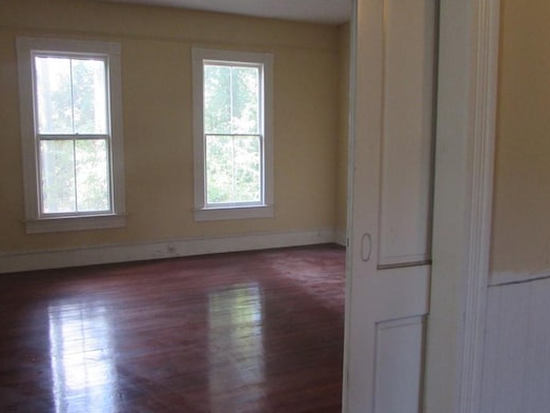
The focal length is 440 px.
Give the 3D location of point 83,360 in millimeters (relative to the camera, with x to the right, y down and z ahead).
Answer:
(-1231, 990, 2815)

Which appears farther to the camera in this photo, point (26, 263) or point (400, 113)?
point (26, 263)

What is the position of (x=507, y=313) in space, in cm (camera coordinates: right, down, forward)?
(95, 44, 188)

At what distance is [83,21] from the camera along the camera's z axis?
4.69m

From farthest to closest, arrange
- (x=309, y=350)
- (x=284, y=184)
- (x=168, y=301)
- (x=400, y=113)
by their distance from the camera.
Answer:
(x=284, y=184) > (x=168, y=301) > (x=309, y=350) > (x=400, y=113)

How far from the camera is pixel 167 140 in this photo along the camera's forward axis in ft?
17.2

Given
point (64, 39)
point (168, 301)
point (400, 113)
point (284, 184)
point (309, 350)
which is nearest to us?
point (400, 113)

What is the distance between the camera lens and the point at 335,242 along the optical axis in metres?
6.32

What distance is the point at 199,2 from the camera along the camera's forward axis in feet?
15.9

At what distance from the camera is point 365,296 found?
5.56 ft

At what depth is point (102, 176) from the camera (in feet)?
16.3

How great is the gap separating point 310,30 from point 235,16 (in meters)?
1.07

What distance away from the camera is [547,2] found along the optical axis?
1759 mm

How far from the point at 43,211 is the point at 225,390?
335 centimetres

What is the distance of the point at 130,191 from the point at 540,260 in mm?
4265

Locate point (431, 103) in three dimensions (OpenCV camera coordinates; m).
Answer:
(0.61, -0.40, 1.73)

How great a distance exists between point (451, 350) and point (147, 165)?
13.7 ft

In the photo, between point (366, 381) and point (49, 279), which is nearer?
point (366, 381)

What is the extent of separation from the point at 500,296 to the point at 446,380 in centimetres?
40

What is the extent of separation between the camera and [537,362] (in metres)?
2.00

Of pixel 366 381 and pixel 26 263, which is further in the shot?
pixel 26 263

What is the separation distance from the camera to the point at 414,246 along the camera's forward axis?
1.78 metres

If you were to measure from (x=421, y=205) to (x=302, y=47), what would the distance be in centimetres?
458
